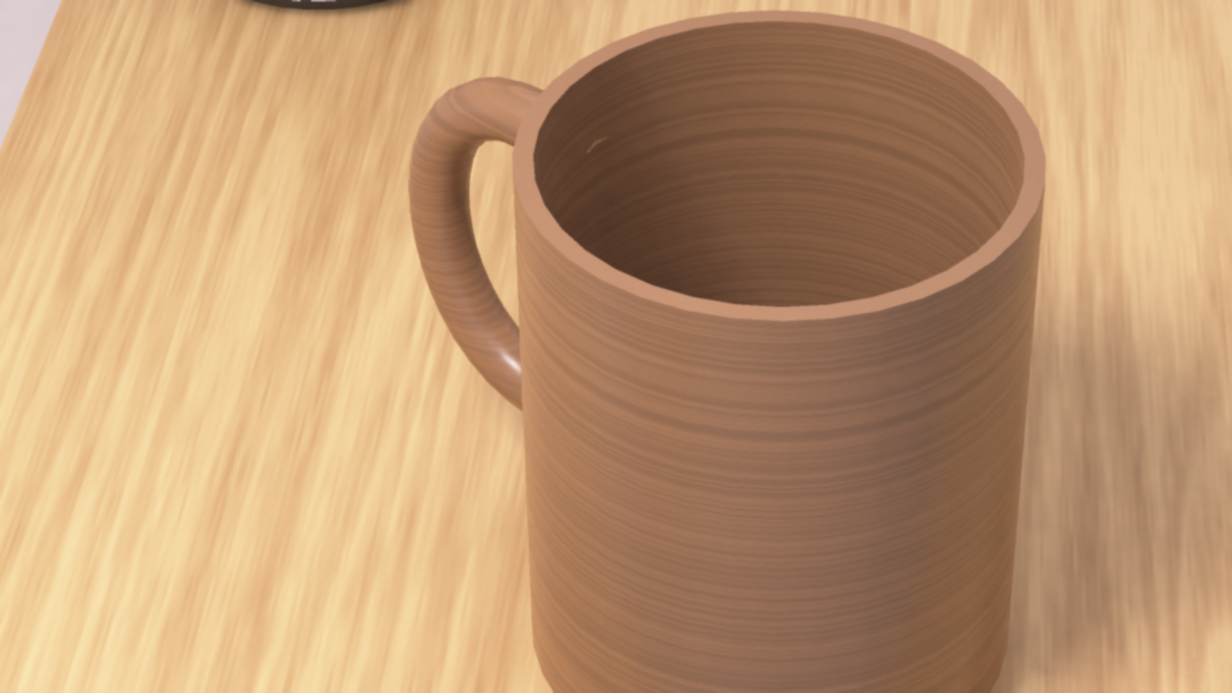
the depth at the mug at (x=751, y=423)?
17.9 inches.
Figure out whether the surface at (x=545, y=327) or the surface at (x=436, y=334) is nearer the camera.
The surface at (x=545, y=327).
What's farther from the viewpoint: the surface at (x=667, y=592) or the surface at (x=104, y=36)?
The surface at (x=104, y=36).
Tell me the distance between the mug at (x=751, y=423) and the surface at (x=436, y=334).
5.6 inches.
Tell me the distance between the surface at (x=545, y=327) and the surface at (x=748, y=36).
2.5 inches.
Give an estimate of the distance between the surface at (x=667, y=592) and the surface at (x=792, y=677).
0.9 inches.
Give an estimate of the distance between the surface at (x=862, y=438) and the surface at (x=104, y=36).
10.2 inches.
